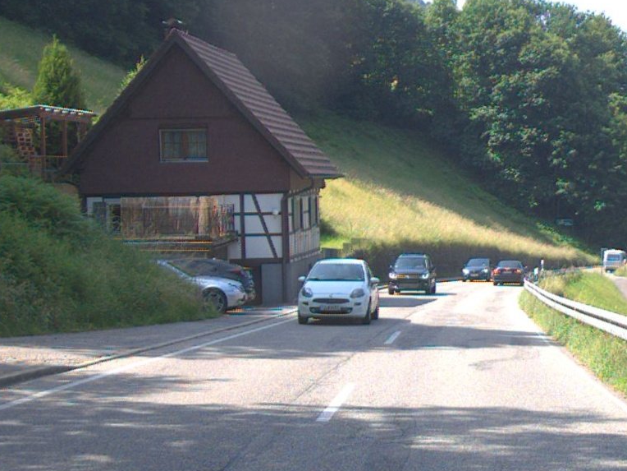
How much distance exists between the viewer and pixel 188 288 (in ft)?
111

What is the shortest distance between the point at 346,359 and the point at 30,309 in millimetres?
7662

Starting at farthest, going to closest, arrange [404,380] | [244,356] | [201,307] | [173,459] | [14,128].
[14,128], [201,307], [244,356], [404,380], [173,459]

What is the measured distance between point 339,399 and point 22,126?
35.2m

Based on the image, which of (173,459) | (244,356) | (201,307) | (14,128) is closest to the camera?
(173,459)

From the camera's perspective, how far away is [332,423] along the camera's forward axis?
41.7 ft

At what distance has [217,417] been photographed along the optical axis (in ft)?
43.5

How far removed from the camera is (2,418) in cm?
1327

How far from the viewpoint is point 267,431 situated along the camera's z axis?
12246mm

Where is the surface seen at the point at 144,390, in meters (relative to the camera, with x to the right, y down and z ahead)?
(-1.96, 1.74, 15.98)

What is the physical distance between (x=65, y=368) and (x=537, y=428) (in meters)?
7.86

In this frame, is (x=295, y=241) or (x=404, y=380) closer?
(x=404, y=380)

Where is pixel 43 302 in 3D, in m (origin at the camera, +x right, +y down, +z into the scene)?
(-5.06, 1.23, 26.10)

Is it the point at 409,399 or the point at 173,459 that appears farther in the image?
the point at 409,399

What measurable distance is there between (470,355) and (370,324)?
30.7ft

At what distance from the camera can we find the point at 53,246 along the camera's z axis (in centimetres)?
2860

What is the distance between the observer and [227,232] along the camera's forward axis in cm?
4297

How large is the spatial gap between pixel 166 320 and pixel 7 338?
6509 millimetres

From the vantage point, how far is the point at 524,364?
1969 cm

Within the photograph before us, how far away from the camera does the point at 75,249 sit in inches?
1222

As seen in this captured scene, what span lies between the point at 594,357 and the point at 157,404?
7.62 metres

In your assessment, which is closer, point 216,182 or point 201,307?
point 201,307

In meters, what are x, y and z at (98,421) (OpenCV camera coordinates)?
(-2.02, 1.68, 12.96)
